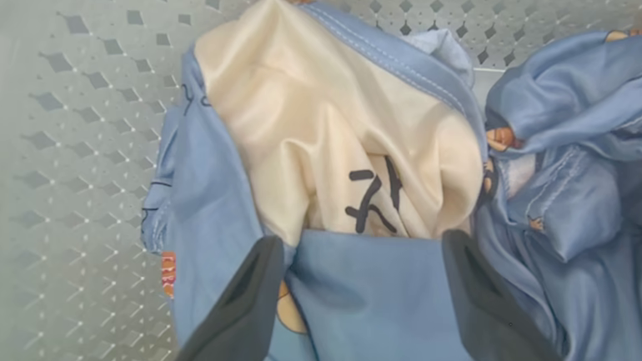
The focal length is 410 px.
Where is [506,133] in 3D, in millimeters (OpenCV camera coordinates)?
(77, -19, 164)

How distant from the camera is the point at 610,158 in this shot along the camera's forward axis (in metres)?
0.147

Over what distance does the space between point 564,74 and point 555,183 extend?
1.73 inches

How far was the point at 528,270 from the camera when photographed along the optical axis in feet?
0.523

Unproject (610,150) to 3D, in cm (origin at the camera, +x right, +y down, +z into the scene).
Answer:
(10.9, -1.2, 14.4)

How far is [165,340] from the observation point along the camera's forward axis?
0.618 feet

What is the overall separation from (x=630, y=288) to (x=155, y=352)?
7.45 inches

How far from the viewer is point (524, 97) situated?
16.0cm

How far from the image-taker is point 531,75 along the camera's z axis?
0.162 meters

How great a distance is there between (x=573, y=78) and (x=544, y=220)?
0.188ft

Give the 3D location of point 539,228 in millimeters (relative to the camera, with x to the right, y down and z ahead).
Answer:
(86, 19, 154)

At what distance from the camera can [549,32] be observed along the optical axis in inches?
6.77

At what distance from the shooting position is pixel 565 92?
0.516 feet

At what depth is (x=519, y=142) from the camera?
0.529 feet

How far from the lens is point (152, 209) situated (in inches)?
7.37
